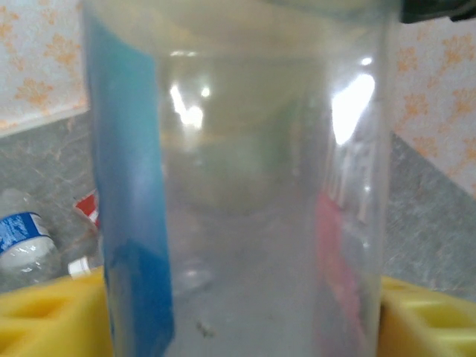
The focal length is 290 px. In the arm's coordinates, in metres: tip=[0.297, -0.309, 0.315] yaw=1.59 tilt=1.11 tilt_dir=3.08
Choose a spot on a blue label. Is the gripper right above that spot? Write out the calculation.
Blue label: pixel (18, 227)
Where the gripper would land: below the image
Gap right in the image ≈ -0.230 m
Gap up in the image ≈ 0.137 m
Image right, in the arm's axes = (cos(yaw), sin(yaw)) = (cos(1.59), sin(1.59)) = (-0.019, 1.000)
Image up, in the arm's axes = (-sin(yaw), cos(yaw)) = (-1.000, -0.019)
Move = gap right · image right + gap up · image up = -0.230 · (-0.019, 1.000) + 0.137 · (-1.000, -0.019) = (-0.133, -0.233) m
Goal = tip + move = (0.297, -0.309) + (-0.133, -0.233) = (0.164, -0.542) m
Distance to move = √((-0.133)² + (-0.233)²) = 0.268 m
Lined up (within 0.02 m)? 0.268 ≥ 0.02, so no
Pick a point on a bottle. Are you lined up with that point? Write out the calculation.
Bottle: pixel (30, 260)
Where the gripper would land: below the image
Gap right in the image ≈ -0.208 m
Gap up in the image ≈ 0.102 m
Image right, in the arm's axes = (cos(yaw), sin(yaw)) = (cos(1.59), sin(1.59)) = (-0.019, 1.000)
Image up, in the arm's axes = (-sin(yaw), cos(yaw)) = (-1.000, -0.019)
Move = gap right · image right + gap up · image up = -0.208 · (-0.019, 1.000) + 0.102 · (-1.000, -0.019) = (-0.098, -0.210) m
Goal = tip + move = (0.297, -0.309) + (-0.098, -0.210) = (0.199, -0.519) m
Distance to move = √((-0.098)² + (-0.210)²) = 0.232 m
Lined up (within 0.02 m)? 0.232 ≥ 0.02, so no
